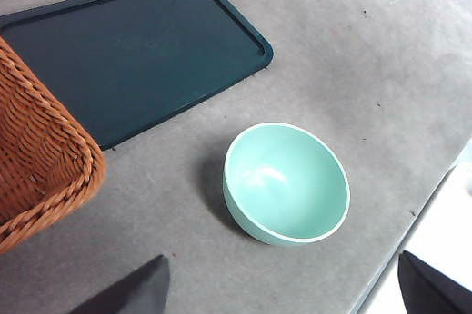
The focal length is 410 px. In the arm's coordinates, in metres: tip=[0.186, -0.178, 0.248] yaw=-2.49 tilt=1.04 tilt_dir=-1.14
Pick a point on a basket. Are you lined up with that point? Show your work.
Basket: pixel (33, 166)
Spot straight below the gripper: below the picture
Offset right in the picture ≈ -0.135 m
Offset up in the picture ≈ 0.142 m
Picture right, in the arm's axes = (cos(yaw), sin(yaw)) = (cos(-2.49), sin(-2.49)) = (-0.795, -0.606)
Picture up, in the arm's axes = (-sin(yaw), cos(yaw)) = (0.606, -0.795)
Move = offset right · picture right + offset up · picture up = -0.135 · (-0.795, -0.606) + 0.142 · (0.606, -0.795) = (0.193, -0.031) m
Target = tip + move = (0.186, -0.178) + (0.193, -0.031) = (0.379, -0.209) m
Length of the move = √(0.193² + (-0.031)²) = 0.195 m
Lined up (within 0.02 m)? 0.195 ≥ 0.02, so no
